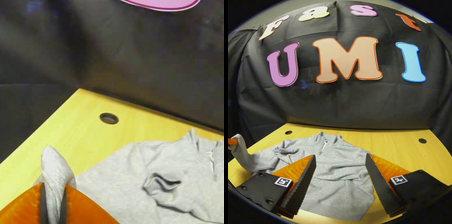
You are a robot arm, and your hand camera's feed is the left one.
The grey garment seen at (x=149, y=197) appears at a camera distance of 27.8 cm.
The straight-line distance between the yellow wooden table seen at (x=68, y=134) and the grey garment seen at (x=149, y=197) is 23.7 cm.
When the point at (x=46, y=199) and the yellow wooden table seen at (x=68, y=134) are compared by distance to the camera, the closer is the point at (x=46, y=199).
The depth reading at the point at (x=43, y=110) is 60.4 cm.
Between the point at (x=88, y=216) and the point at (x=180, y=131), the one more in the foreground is the point at (x=88, y=216).
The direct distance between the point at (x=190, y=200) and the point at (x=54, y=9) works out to 58.0 cm.
